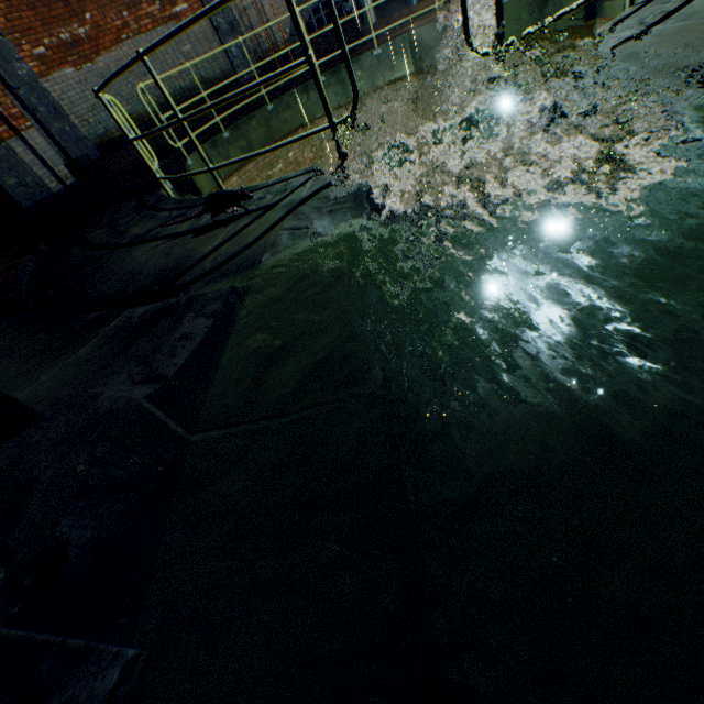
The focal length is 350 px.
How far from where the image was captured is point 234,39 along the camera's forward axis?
9914 millimetres

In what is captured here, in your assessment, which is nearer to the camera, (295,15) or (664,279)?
(664,279)

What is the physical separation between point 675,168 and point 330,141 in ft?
31.1

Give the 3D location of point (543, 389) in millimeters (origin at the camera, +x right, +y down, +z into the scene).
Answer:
(631, 125, 1157)

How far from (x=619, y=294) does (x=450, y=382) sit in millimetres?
709

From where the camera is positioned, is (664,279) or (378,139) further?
(378,139)

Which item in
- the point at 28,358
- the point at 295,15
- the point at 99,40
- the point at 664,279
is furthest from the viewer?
the point at 99,40

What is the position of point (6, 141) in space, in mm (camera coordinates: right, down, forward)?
(-6960, -4238, 7082)

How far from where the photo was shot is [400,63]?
8.31 metres

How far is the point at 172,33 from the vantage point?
276cm

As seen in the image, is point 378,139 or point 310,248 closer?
point 310,248

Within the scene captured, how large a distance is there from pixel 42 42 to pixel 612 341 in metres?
12.0

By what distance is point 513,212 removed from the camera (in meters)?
1.92

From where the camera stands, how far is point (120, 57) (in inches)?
346

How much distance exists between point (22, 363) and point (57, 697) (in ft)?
6.55

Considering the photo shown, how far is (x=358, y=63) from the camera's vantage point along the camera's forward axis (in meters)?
8.38

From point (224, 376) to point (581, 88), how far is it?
2.92 metres

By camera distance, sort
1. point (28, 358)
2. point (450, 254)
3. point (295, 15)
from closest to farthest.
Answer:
point (450, 254)
point (28, 358)
point (295, 15)

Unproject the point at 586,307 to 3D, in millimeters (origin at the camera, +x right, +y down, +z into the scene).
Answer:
(881, -167, 1320)

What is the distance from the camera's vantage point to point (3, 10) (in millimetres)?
7125

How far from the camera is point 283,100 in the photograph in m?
8.39

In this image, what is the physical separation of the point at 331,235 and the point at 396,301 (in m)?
0.76

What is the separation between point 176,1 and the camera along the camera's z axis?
30.0ft
